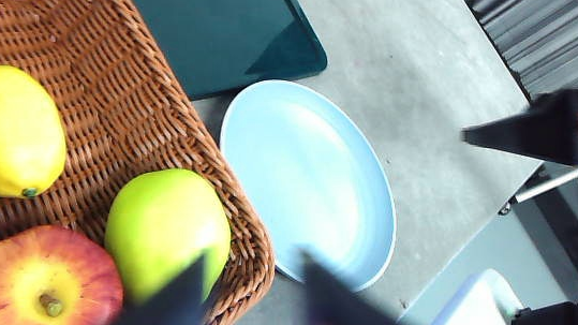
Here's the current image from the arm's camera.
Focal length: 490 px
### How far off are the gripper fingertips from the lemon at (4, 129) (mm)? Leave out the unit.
174

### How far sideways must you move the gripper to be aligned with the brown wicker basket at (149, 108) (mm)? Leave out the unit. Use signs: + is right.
-71

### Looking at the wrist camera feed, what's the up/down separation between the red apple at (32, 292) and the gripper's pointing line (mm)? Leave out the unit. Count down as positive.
53

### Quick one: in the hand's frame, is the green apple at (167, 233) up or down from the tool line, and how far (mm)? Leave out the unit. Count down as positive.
51

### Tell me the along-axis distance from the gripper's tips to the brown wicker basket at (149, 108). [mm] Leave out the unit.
204

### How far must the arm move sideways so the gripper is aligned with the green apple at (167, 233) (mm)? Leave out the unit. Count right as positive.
-45

